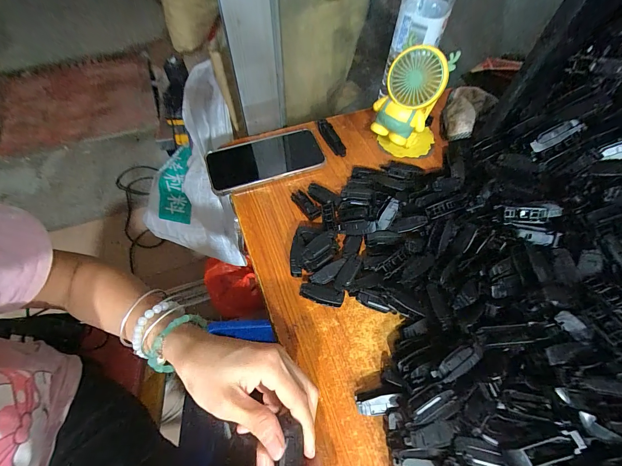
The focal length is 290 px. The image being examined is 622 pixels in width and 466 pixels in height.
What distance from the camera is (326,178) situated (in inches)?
16.54

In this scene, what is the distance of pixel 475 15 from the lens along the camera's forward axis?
2.497ft

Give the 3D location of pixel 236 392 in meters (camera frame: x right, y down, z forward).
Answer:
(-0.055, 0.118, 0.213)

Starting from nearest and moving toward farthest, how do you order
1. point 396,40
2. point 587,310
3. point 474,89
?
point 587,310 < point 396,40 < point 474,89

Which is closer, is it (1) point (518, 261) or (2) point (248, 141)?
(1) point (518, 261)

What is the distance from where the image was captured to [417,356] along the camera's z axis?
269 mm

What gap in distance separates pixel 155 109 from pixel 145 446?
4.910 feet

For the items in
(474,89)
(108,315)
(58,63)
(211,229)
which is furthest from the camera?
(58,63)

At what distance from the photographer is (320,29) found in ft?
1.904

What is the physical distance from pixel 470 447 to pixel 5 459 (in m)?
0.355

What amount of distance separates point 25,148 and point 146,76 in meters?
0.647

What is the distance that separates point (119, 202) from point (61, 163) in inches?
15.50

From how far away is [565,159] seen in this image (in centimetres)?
31.5

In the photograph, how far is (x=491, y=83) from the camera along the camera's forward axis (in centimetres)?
49.0

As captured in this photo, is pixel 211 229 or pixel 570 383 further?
pixel 211 229

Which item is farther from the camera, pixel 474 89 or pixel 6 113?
pixel 6 113

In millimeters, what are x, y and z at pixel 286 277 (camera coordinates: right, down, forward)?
(-29, 53, 341)

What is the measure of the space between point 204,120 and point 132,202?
0.702 m

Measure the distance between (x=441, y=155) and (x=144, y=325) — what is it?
1.491 ft

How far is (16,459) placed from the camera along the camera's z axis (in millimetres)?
217

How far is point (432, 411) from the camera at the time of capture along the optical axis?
0.790 ft

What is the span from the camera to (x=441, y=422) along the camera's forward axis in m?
0.242

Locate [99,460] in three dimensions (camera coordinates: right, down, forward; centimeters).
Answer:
(-21.5, 23.2, 29.2)
